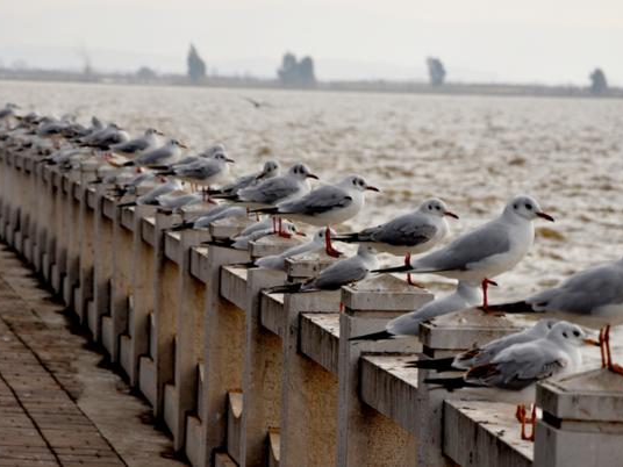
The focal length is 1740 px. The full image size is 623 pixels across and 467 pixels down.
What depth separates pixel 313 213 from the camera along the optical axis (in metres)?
11.0

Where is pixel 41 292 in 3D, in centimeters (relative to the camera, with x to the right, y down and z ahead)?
(-282, 61, 1812)

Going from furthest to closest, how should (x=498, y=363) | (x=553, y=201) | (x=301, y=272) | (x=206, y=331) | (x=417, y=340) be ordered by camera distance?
(x=553, y=201), (x=206, y=331), (x=301, y=272), (x=417, y=340), (x=498, y=363)

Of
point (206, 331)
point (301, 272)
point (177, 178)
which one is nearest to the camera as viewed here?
point (301, 272)

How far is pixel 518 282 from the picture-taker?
3662cm

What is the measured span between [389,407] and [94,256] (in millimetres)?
8893

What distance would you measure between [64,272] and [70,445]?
288 inches

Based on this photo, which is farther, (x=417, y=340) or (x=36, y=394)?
(x=36, y=394)

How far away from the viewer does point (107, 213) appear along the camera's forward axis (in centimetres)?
1514

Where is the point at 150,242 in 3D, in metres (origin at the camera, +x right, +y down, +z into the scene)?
(-1.20, 0.07, 12.95)

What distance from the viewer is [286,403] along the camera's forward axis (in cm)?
819

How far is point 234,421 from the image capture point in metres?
9.98

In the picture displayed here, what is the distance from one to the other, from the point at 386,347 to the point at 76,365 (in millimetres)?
6845

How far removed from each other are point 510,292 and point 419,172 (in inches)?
1757

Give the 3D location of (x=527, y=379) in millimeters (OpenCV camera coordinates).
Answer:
(730, 494, 5884)

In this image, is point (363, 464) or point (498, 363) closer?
point (498, 363)

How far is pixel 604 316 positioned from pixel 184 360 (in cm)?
567

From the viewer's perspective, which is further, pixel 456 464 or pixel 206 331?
pixel 206 331

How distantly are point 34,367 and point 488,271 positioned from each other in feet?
21.4

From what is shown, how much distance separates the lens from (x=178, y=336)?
11408 mm

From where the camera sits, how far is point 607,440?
513 centimetres

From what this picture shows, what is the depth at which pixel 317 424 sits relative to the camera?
824 centimetres

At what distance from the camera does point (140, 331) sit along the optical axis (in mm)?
13101
